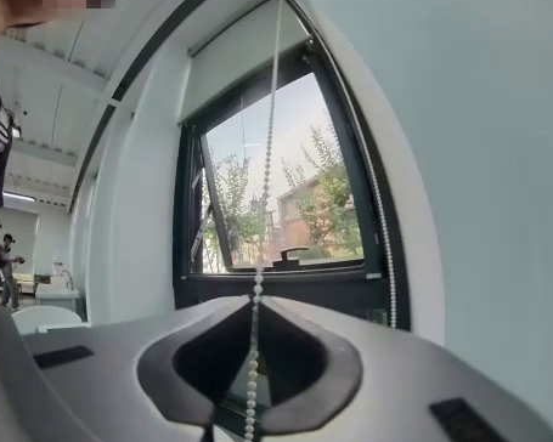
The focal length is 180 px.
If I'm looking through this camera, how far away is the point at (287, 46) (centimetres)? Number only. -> 54.2
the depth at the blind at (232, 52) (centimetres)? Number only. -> 69.4
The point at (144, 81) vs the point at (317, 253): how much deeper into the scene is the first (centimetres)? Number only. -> 39.8
